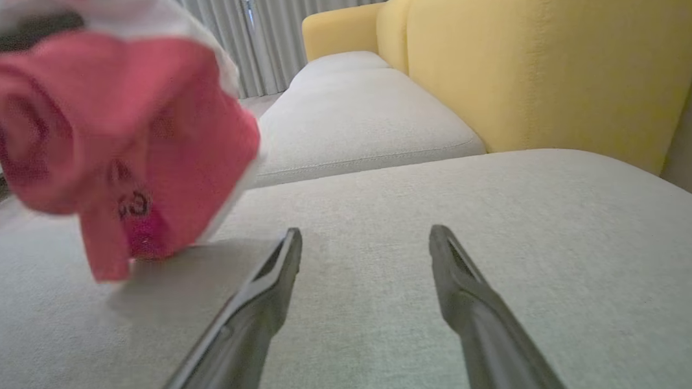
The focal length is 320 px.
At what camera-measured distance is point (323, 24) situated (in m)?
2.577

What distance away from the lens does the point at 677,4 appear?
43.5 centimetres

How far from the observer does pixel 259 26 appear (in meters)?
3.366

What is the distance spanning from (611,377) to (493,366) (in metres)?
0.157

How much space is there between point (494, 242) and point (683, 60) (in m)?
0.530

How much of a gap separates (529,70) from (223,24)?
3569 millimetres

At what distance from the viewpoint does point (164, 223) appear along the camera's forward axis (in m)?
0.241

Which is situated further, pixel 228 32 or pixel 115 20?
pixel 228 32

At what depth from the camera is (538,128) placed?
0.536m

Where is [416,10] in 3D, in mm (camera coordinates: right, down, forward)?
(271, -702, 1235)

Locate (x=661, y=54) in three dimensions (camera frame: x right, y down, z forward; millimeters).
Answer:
(490, -220, 464)

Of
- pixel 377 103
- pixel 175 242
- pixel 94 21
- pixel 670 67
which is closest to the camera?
pixel 94 21

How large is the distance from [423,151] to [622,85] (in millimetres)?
331

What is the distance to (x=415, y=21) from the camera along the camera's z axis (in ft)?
4.157

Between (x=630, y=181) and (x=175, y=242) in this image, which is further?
(x=630, y=181)

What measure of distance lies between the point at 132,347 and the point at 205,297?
5.5 cm

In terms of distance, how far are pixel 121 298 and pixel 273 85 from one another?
364.1 centimetres

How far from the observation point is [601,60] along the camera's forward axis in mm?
472

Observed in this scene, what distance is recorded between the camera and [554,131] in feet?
1.736

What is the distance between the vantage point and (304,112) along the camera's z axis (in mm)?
839

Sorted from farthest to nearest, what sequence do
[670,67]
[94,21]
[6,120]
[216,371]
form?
1. [670,67]
2. [94,21]
3. [6,120]
4. [216,371]

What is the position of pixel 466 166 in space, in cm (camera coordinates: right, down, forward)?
(15.6, -3.5, 40.7)

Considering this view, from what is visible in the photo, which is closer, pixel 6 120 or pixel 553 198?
pixel 6 120
